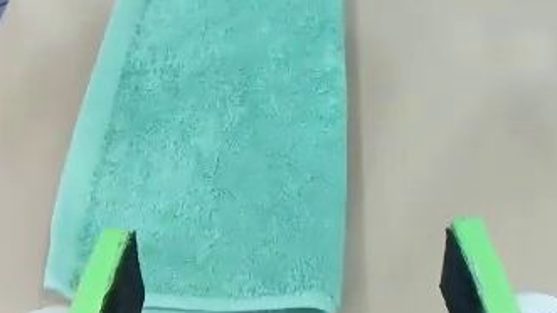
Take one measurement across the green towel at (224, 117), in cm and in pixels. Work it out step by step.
Real size ≈ 18.5 cm
Edges: (80, 113), (346, 122)
Size in pixels = √((346 - 80)² + (122 - 113)²) = 266 px
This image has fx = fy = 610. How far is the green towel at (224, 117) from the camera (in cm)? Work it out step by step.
Distance = focal length × real size / size in pixels = 610 × 18.5 / 266 = 42.4 cm
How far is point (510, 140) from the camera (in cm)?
40.2
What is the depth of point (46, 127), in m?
0.42
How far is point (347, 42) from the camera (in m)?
0.46
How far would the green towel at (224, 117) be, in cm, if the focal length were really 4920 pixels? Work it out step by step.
Distance = focal length × real size / size in pixels = 4920 × 18.5 / 266 = 342.2 cm
